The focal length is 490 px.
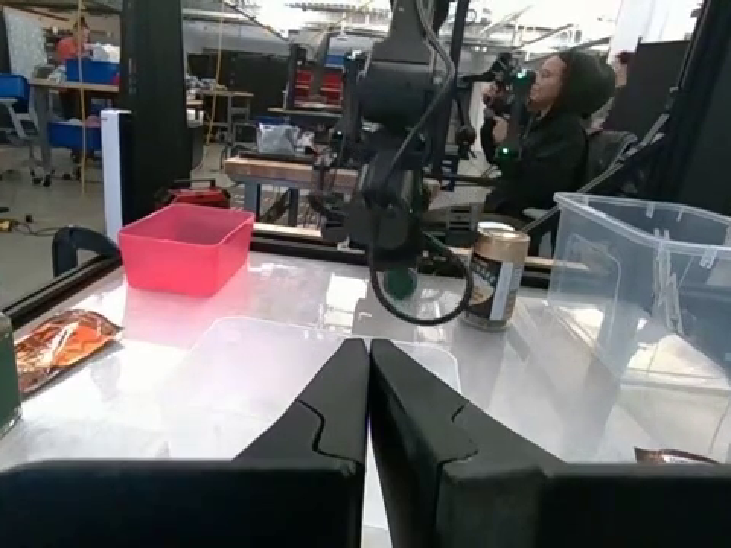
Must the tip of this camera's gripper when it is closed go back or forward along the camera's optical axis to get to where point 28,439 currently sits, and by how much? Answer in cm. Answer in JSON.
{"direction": "forward", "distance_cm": 21.3}

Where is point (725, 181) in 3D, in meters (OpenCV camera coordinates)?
(2.214, -0.568, 3.209)

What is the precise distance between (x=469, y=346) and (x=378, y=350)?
0.466 metres

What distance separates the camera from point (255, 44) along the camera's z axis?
4.093 metres

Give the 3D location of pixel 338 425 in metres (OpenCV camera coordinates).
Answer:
(-0.004, 0.021, 0.066)

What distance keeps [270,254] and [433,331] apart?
310mm

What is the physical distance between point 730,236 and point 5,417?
722 millimetres

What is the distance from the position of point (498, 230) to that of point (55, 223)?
373.6cm

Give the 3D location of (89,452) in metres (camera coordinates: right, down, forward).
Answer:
(-0.189, 0.122, 0.319)

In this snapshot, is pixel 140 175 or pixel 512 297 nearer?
pixel 512 297

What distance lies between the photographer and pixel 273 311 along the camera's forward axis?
1.880 ft

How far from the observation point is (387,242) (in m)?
0.472

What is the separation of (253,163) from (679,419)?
1.601m

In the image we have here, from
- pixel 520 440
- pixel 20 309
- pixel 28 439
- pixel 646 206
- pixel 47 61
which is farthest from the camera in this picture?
pixel 47 61

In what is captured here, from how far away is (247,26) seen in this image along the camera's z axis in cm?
405.4

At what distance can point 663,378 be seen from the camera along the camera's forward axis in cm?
51.8

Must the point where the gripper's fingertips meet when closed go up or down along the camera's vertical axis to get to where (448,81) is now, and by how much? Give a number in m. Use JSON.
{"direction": "up", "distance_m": 0.196}

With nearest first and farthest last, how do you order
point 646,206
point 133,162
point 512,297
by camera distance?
1. point 512,297
2. point 646,206
3. point 133,162

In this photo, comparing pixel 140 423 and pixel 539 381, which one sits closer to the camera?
pixel 140 423

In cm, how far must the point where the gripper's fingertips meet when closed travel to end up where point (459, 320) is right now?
51.7

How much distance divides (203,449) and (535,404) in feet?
0.950

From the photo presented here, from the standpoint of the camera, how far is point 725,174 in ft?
10.517

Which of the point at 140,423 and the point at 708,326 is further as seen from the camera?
the point at 708,326

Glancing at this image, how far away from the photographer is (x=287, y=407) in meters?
0.400

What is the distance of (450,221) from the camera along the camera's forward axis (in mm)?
572

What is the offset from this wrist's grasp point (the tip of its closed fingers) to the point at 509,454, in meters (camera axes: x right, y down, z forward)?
(0.016, 0.002, -0.050)

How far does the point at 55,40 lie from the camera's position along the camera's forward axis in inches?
160.46
